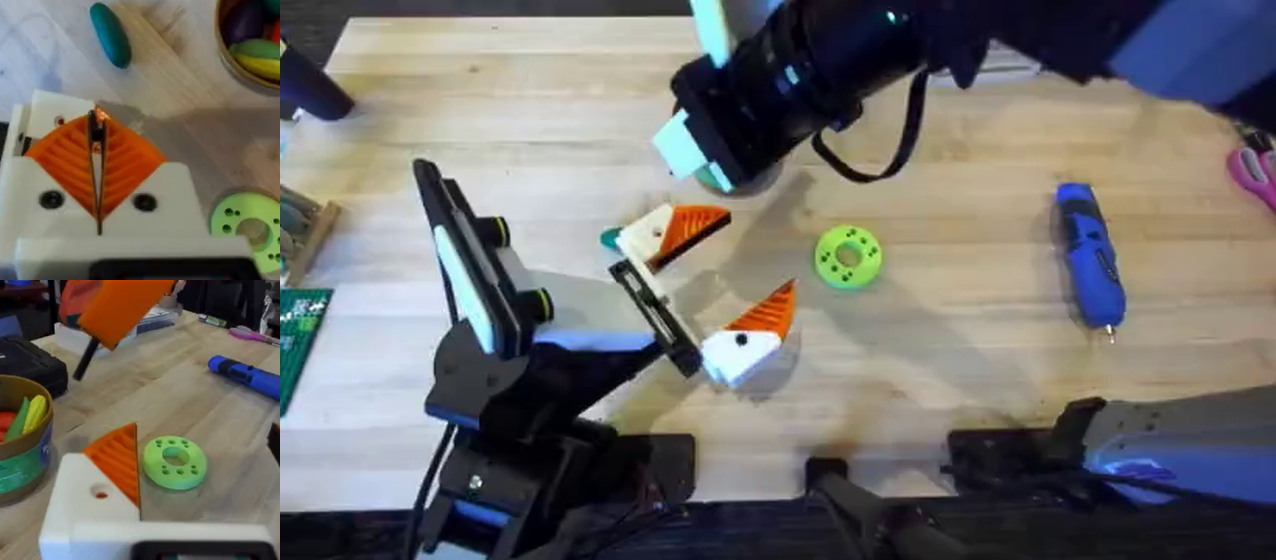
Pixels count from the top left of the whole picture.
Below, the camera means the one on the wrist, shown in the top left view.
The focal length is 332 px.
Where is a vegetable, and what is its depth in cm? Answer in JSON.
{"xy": [111, 34], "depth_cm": 40.2}
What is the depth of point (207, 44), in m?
0.402
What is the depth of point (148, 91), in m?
0.421
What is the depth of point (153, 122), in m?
0.419
